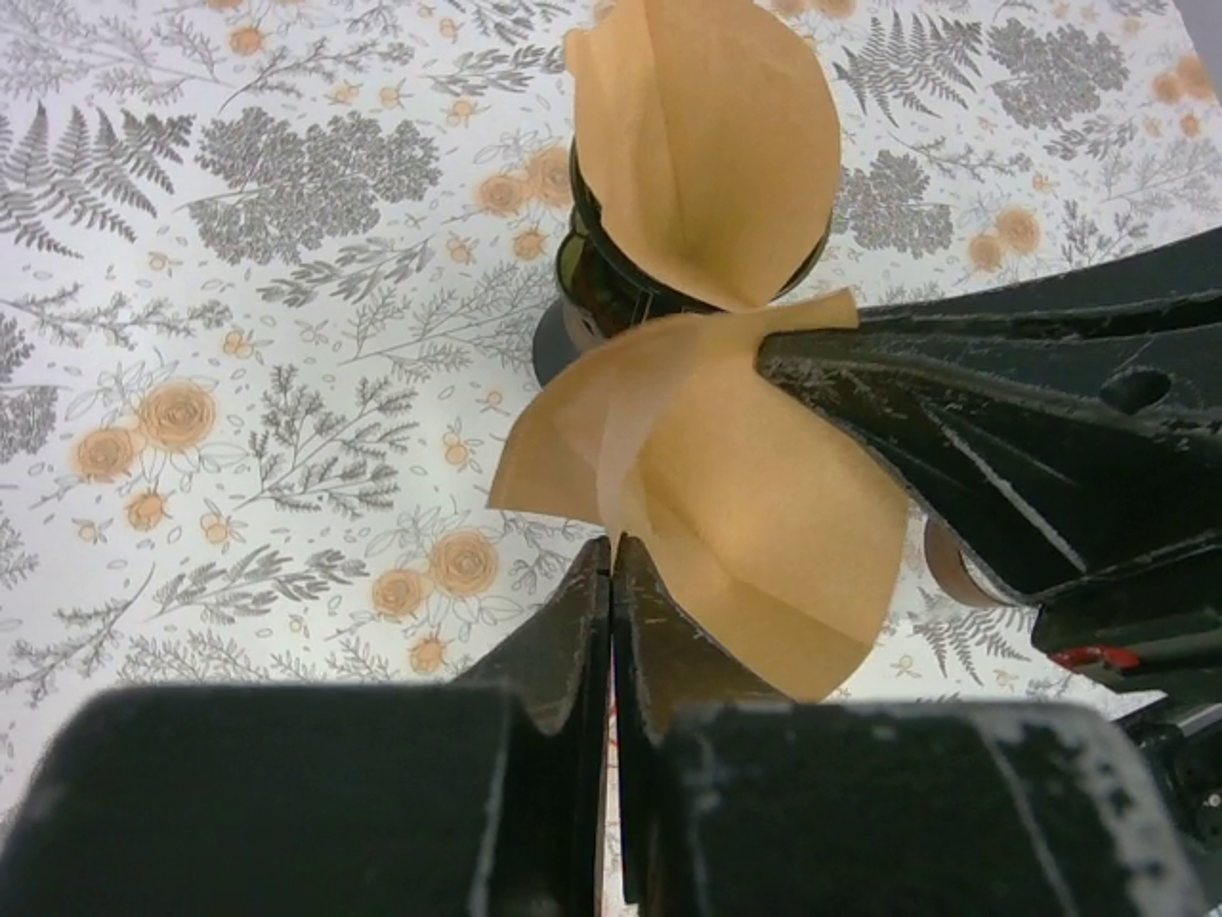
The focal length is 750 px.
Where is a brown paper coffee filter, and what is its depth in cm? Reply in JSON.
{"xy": [707, 123], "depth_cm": 29.5}
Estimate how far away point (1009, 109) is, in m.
0.612
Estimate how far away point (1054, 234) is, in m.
0.596
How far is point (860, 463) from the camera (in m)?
0.182
